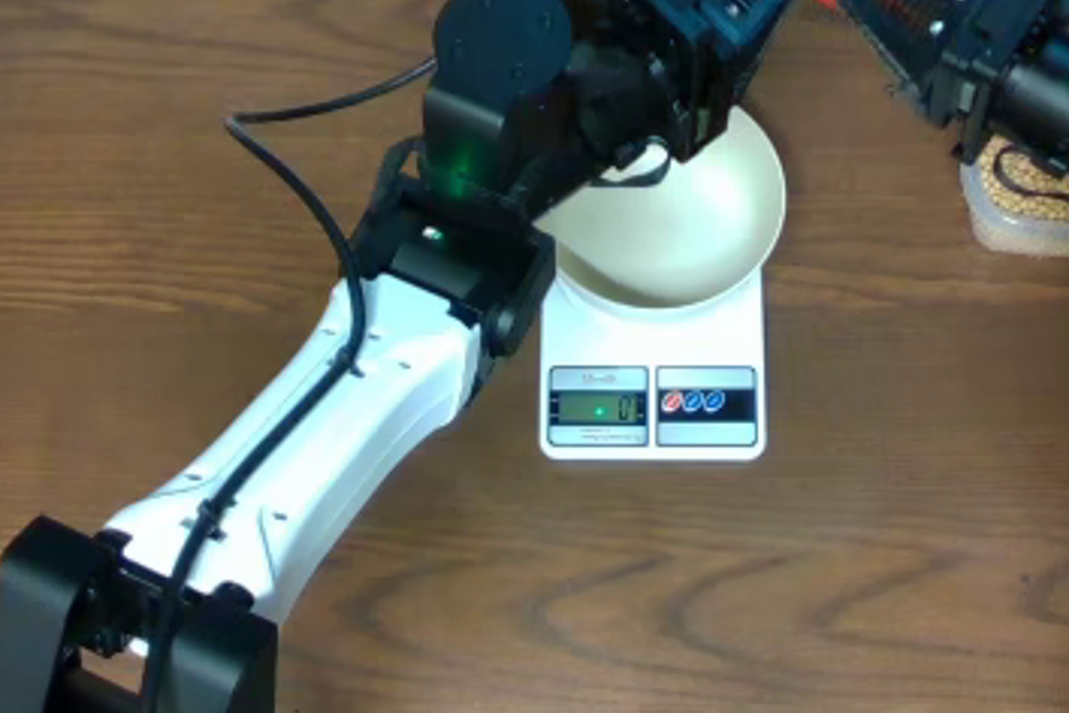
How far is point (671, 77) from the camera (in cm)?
63.5
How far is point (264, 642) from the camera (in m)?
0.433
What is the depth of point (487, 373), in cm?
61.7
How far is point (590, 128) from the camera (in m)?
0.624
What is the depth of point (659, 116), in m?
0.643
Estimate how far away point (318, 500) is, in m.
0.493
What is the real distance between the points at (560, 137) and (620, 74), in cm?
5.9
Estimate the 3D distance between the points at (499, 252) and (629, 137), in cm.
9.0
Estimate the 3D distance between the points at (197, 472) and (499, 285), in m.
0.159
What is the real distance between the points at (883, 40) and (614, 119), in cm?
14.7
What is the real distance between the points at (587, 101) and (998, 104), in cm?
19.4
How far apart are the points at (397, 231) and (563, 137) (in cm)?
8.2
